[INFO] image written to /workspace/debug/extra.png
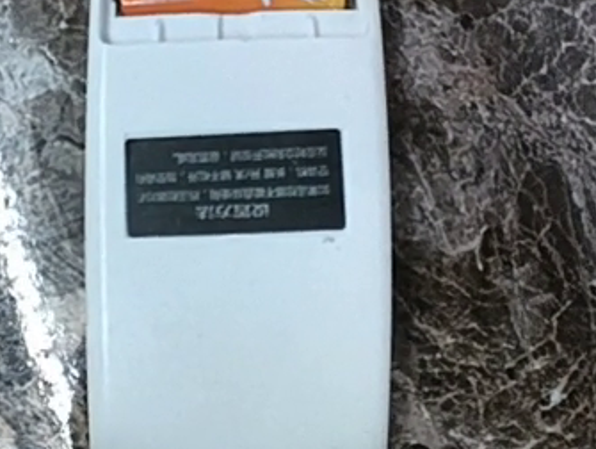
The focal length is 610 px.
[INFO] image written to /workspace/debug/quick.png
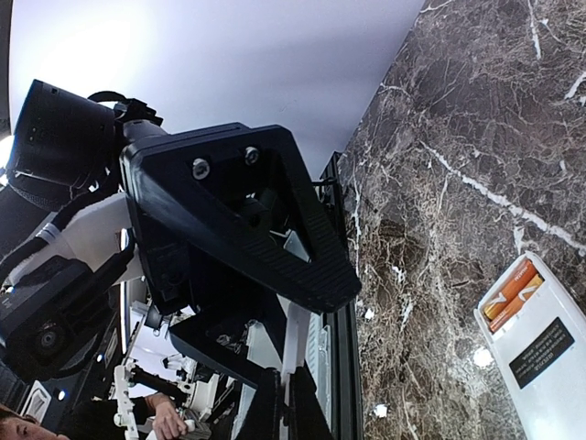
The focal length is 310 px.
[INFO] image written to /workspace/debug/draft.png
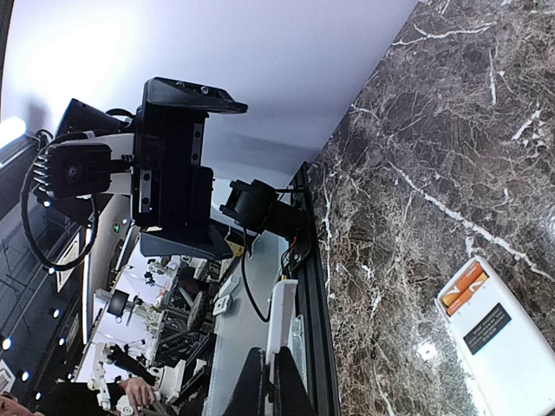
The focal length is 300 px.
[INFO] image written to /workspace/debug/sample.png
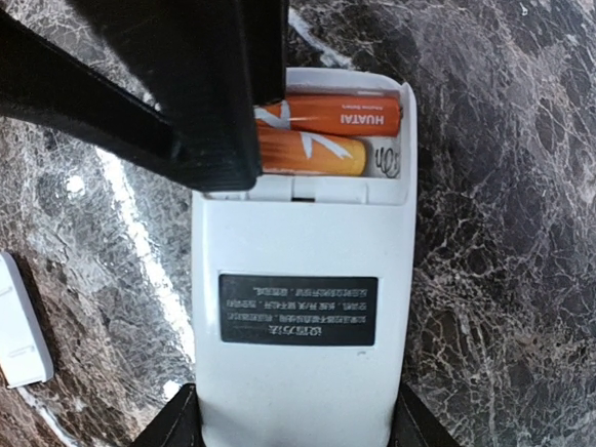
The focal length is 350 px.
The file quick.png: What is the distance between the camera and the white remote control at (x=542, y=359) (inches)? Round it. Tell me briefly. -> Around 4 inches.
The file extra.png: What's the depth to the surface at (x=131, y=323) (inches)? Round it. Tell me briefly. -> I'd say 4 inches.
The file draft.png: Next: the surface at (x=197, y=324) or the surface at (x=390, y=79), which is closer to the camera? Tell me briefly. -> I'd say the surface at (x=390, y=79).
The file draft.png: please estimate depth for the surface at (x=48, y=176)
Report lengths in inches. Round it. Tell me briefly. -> Maybe 6 inches.
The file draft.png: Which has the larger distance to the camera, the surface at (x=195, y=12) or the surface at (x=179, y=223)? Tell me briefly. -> The surface at (x=195, y=12), by depth.
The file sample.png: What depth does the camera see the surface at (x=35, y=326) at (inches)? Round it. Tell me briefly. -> Looks like 4 inches.
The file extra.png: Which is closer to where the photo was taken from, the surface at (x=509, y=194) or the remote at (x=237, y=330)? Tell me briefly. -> The closer one is the remote at (x=237, y=330).
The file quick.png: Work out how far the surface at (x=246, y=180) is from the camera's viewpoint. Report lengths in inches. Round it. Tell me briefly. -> About 5 inches.
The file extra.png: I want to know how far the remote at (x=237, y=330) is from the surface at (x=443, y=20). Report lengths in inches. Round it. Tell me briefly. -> Estimated: 3 inches.
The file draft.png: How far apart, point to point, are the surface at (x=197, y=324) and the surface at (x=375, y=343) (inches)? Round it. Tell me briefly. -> Around 72 inches.
